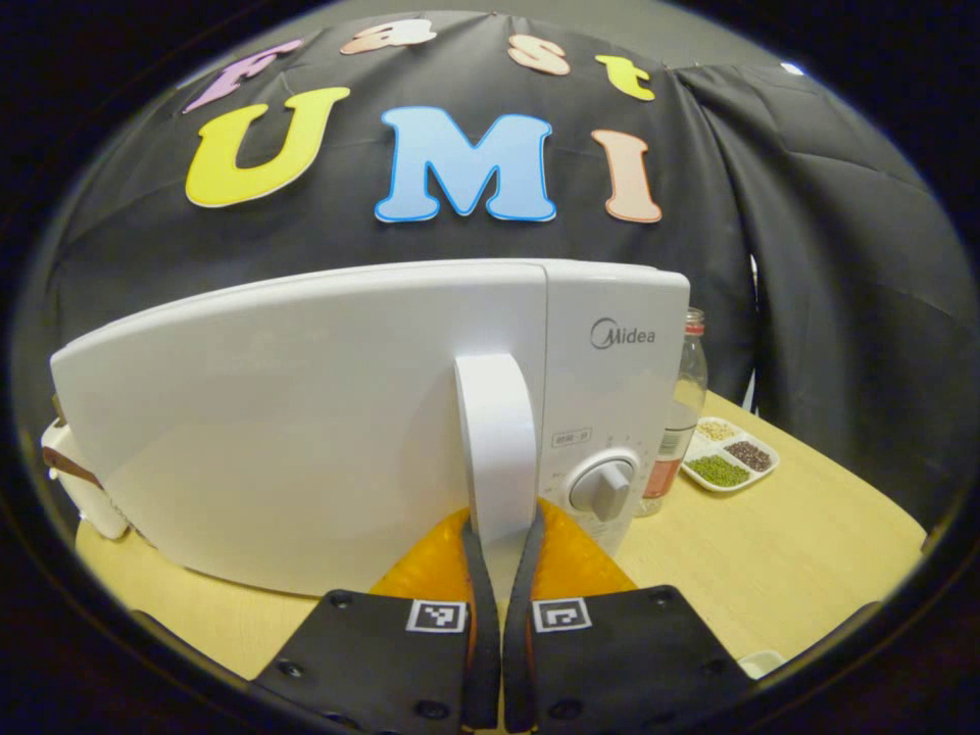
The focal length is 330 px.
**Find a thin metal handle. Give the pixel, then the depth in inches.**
I can't see the thin metal handle here.

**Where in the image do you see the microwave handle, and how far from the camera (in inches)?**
x=493, y=439, 3.9 inches

